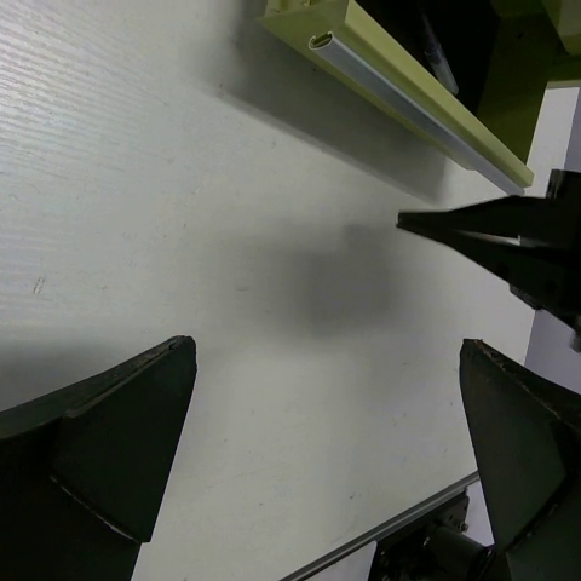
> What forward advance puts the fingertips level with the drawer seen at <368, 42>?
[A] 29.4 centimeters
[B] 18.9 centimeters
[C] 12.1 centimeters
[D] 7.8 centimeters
C
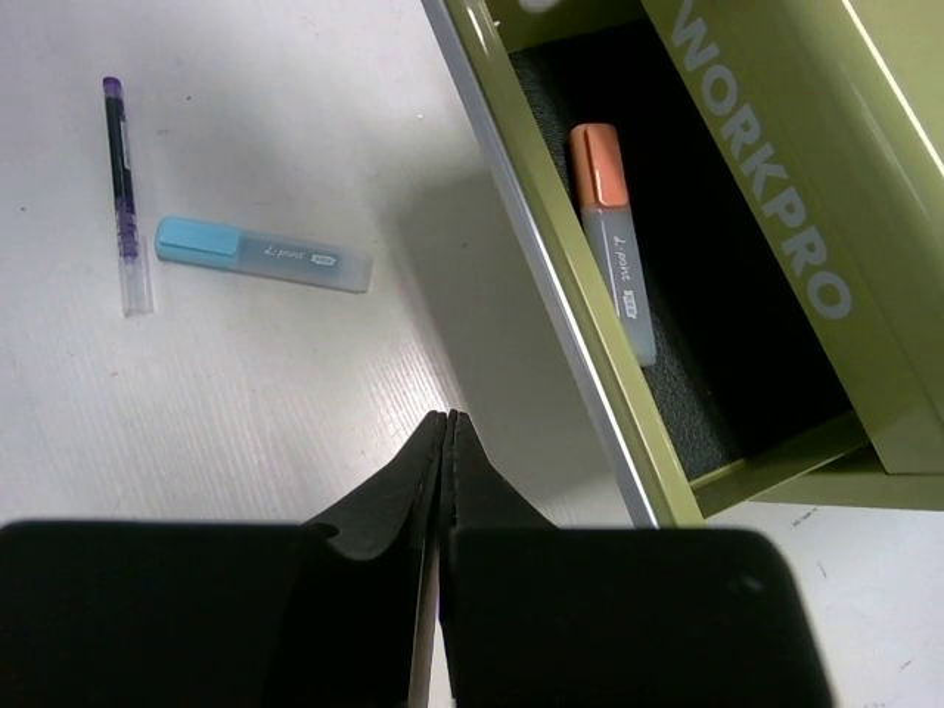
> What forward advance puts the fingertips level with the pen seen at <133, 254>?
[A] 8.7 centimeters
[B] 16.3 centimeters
B
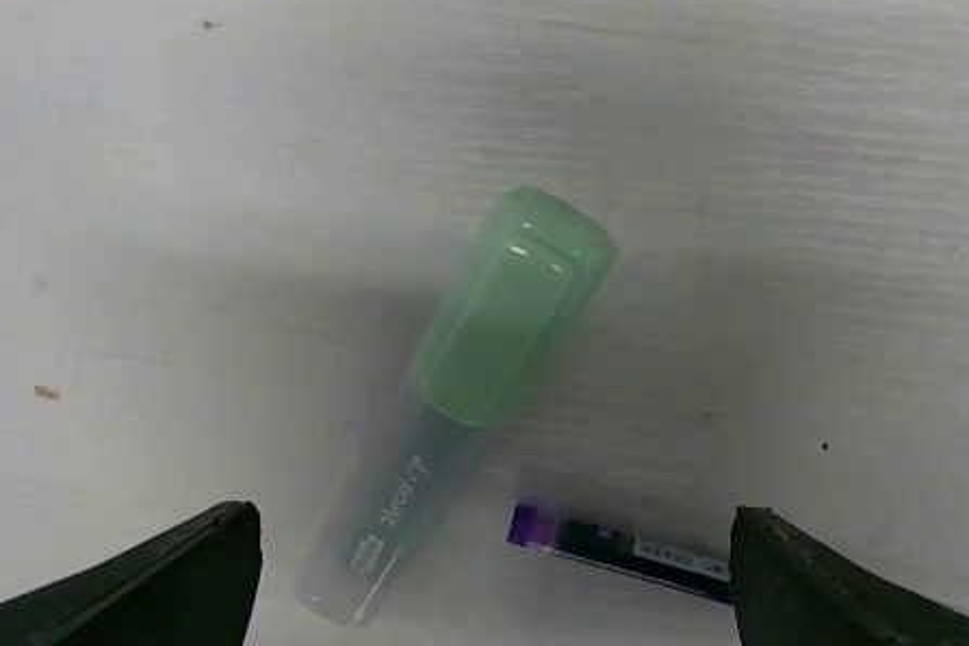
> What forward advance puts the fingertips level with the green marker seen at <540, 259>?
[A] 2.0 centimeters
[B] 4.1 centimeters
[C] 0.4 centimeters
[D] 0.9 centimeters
B
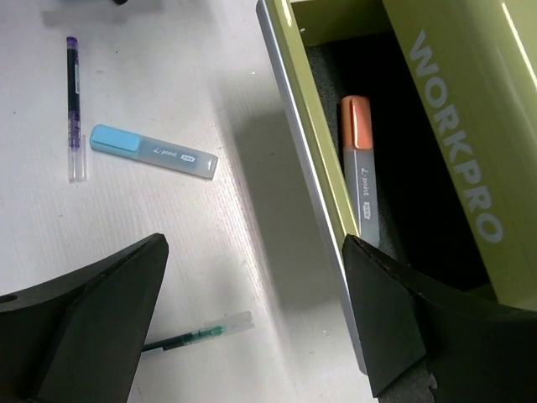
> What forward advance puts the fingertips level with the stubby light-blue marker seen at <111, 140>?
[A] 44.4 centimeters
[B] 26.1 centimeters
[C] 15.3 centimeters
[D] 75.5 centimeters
C
